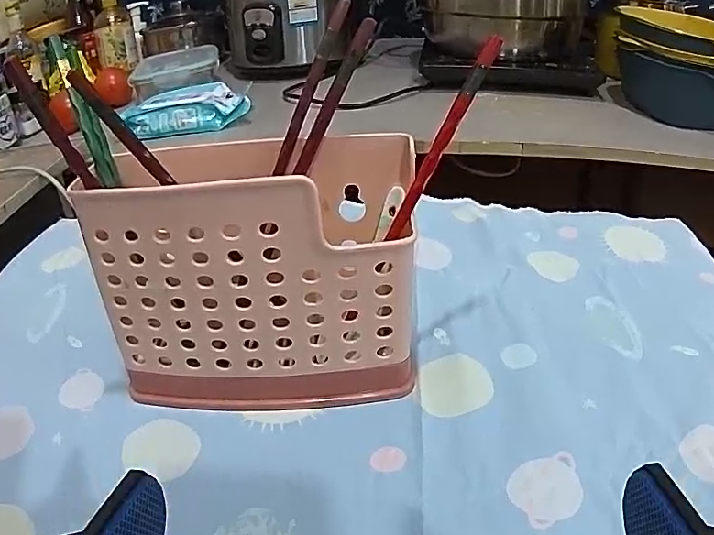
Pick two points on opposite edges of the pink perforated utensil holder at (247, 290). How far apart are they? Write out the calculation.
Actual size ≈ 15.9 cm
Edge pixels: (241, 141), (254, 409)
Size in the image = √((254 - 241)² + (409 - 141)²) = 268 px
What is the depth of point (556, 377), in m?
0.352
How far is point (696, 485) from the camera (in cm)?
27.8
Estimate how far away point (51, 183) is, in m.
0.564
